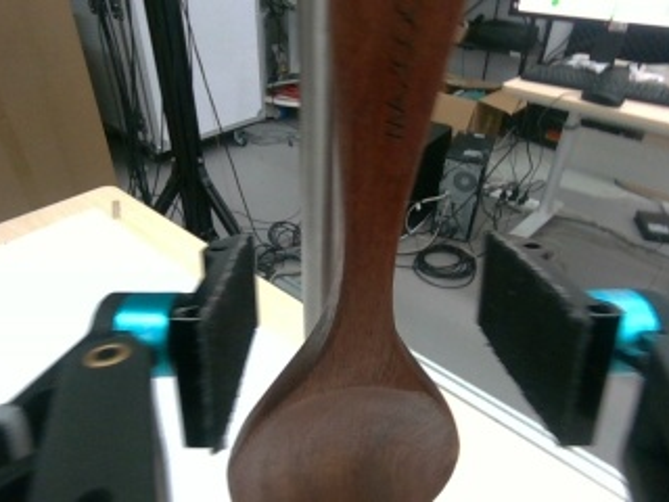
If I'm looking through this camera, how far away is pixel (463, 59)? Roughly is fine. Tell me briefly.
Pixel (463, 59) sits about 119 inches away.
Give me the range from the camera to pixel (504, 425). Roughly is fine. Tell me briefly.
Around 17 inches.
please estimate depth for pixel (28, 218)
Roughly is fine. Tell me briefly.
Its depth is about 28 inches.
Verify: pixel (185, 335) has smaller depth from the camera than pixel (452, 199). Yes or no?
Yes.
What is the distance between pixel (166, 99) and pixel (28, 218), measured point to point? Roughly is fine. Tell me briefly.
About 34 inches, straight-line.
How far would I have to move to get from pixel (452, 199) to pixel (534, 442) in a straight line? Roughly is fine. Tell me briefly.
~55 inches
